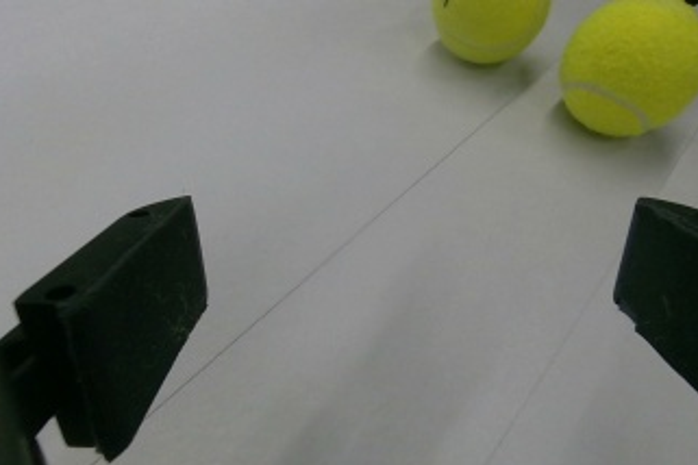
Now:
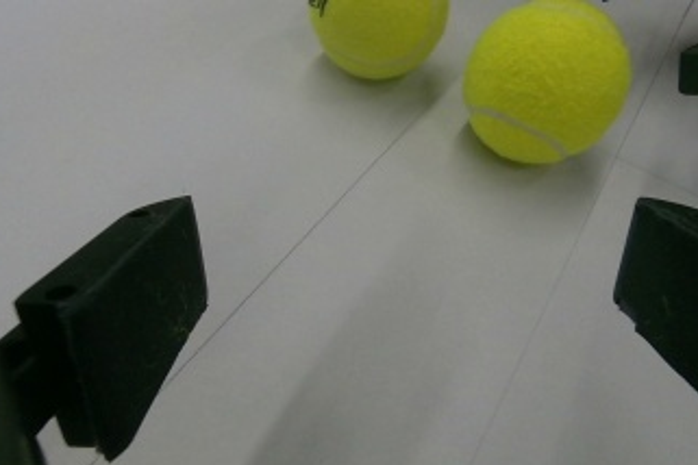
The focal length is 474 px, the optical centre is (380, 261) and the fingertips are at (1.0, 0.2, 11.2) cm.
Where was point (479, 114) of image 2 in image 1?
[574, 88]
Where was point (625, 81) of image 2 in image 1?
out of view
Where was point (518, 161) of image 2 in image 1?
[604, 134]
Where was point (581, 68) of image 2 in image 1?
[669, 47]
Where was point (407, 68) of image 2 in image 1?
[511, 53]
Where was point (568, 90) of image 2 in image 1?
[656, 65]
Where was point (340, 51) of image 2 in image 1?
[455, 35]
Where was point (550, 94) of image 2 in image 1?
[640, 69]
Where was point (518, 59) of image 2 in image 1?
[614, 40]
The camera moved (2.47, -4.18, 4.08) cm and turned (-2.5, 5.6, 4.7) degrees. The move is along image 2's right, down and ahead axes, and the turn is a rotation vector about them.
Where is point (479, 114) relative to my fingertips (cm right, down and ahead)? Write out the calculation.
Same point in image 1: (574, 88)
Lens distortion: small
Without the rotation = (574, 88) rotated by (2.5, -5.6, -4.7) degrees = (510, 57)
Shift in y = 57 - 114 = -57 px
Pixels from centre = 57 - 261 = -204 px
Depth = (focal length * move down - pixels from centre * move ahead) / shift = (474 * (-4.18) - (-204) * 4.08) / (-57) = (-1981.32 - (-832.32)) / (-57) = -1149 / (-57) = 20.2 cm
Right of the camera = (x - centre x) * depth / focal length = (479 - 380) * 20.2 / 474 = 4.2 cm
Down from the camera = (y - centre y) * depth / focal length = (114 - 261) * 20.2 / 474 = -6.3 cm
From the fingertips = (right, down, depth) - fingertips = (4.2, -6.3, 20.2) - (1.0, 0.2, 11.2) = (3.2, -6.5, 9.0) cm
Would closing now pinch that exact spot? no
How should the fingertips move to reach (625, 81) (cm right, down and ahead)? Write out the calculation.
Same point in image 1: out of view, so can't triangulate
Estimated depth ~ 18.3 cm
Right of the camera = (x - centre x) * depth / focal length = (625 - 380) * 18.3 / 474 = 9.5 cm
Down from the camera = (y - centre y) * depth / focal length = (81 - 261) * 18.3 / 474 = -6.9 cm
From the fingertips = (right, down, depth) - fingertips = (9.5, -6.9, 18.3) - (1.0, 0.2, 11.2) = (8.5, -7.1, 7.1) cm
Would closing now pinch that exact spot? no
